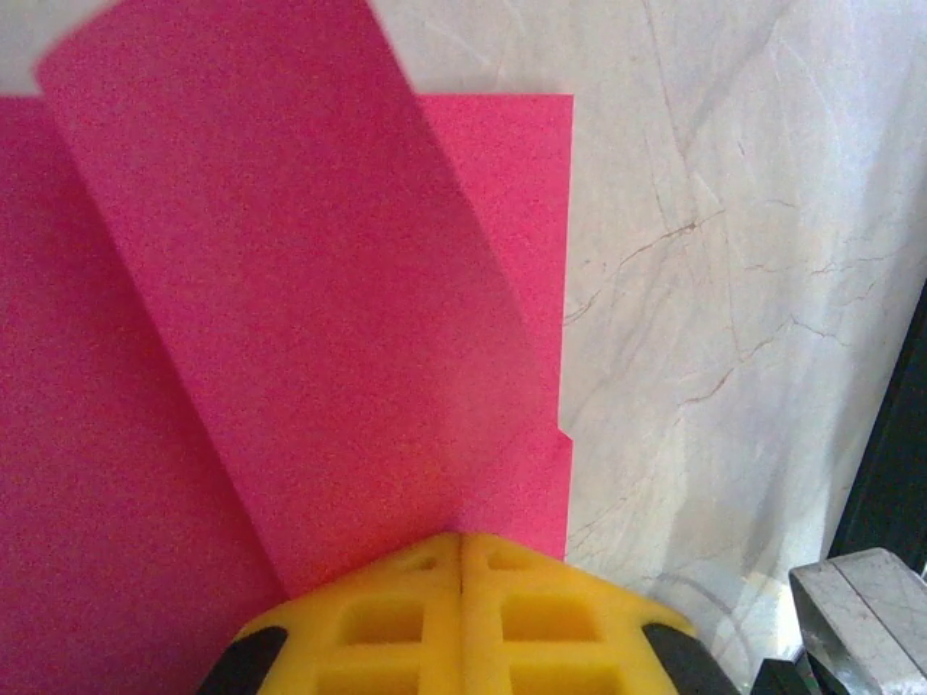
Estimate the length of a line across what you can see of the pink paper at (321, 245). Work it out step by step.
Physical span: about 3.8 cm
Endpoints: (157, 326), (455, 181)
Span in pixels = sqrt((455 - 157)^2 + (326 - 181)^2) = 331 px
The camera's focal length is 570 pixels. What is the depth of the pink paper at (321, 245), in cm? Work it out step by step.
Distance from the camera = focal length * physical span / span in pixels = 570 * 3.8 / 331 = 6.5 cm
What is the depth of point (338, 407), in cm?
7.0
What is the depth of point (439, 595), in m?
0.07
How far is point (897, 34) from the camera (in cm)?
17.5
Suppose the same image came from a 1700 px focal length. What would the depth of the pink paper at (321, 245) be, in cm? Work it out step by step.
Distance from the camera = focal length * physical span / span in pixels = 1700 * 3.8 / 331 = 19.5 cm
